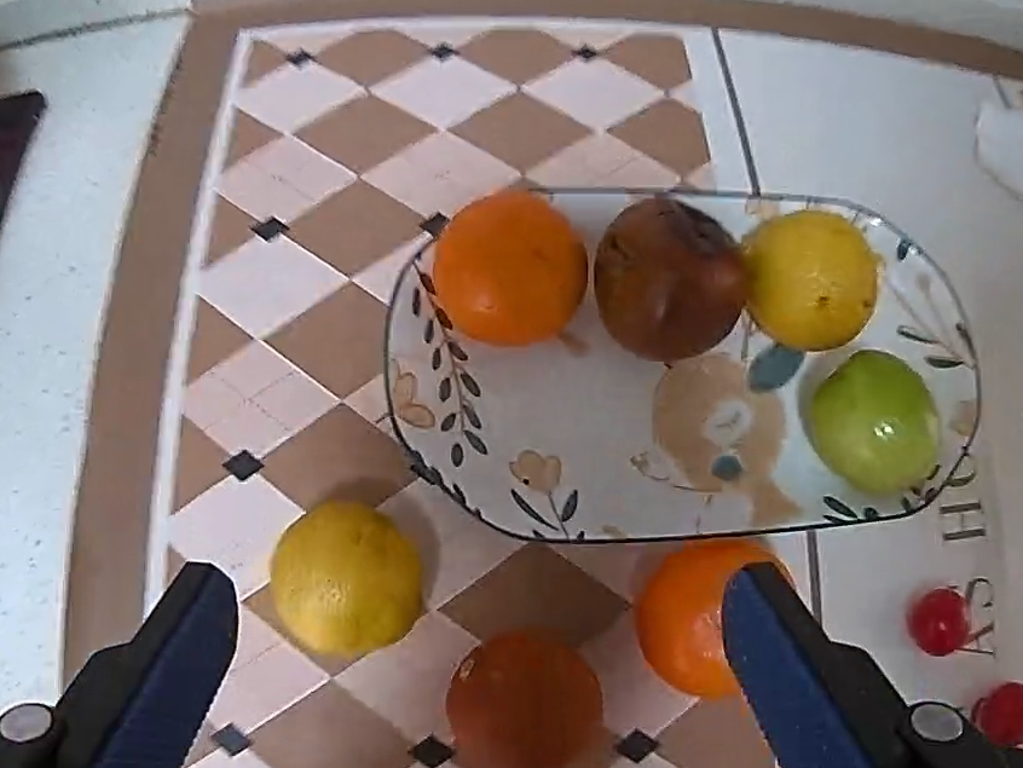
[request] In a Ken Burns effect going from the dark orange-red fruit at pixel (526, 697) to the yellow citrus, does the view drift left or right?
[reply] left
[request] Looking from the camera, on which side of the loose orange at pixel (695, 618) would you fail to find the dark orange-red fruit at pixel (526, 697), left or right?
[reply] right
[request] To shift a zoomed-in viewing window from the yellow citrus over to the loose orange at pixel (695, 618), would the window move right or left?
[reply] right
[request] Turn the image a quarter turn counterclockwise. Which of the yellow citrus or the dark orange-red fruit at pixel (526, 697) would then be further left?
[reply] the yellow citrus
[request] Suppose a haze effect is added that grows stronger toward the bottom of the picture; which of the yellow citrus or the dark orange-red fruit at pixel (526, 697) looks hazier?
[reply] the dark orange-red fruit
